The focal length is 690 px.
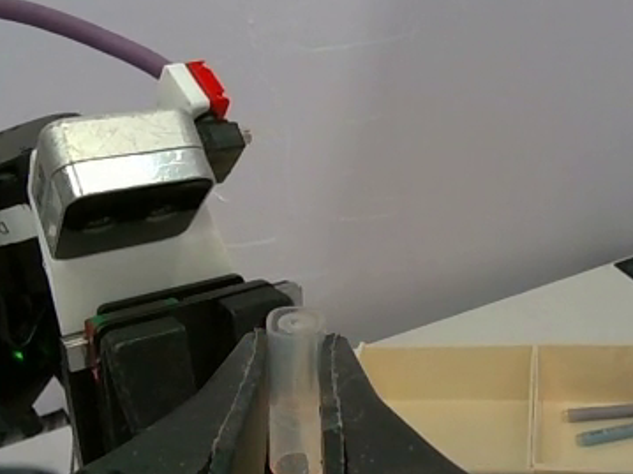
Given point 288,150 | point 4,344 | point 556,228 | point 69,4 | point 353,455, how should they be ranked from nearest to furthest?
1. point 353,455
2. point 4,344
3. point 69,4
4. point 288,150
5. point 556,228

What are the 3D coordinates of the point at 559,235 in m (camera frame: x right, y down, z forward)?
(0.302, -0.002, 0.853)

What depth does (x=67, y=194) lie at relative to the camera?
17.0 cm

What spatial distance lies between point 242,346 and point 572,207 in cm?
78.0

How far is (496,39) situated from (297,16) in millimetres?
214

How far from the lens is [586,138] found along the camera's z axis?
0.806 meters

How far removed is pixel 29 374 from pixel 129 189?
0.549 ft

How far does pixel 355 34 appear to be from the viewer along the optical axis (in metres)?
0.697

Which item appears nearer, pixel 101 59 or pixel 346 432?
pixel 346 432

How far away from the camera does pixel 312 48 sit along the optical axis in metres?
0.694

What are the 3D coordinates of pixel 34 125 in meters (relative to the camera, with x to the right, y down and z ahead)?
(-0.107, -0.042, 0.265)

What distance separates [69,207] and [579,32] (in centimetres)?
70.6

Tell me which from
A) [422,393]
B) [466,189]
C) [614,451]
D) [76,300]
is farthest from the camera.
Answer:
[466,189]

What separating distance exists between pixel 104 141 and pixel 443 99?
612mm

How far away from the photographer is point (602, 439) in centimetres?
58.7

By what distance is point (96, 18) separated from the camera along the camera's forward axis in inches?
25.01

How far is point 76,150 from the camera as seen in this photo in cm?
17.3

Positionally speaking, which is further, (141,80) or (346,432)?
(141,80)

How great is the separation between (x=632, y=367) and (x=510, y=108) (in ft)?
1.028

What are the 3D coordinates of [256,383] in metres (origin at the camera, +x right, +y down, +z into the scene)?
(-0.010, 0.024, 0.112)

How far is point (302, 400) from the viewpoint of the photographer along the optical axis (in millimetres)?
138

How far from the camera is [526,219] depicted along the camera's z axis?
833 millimetres
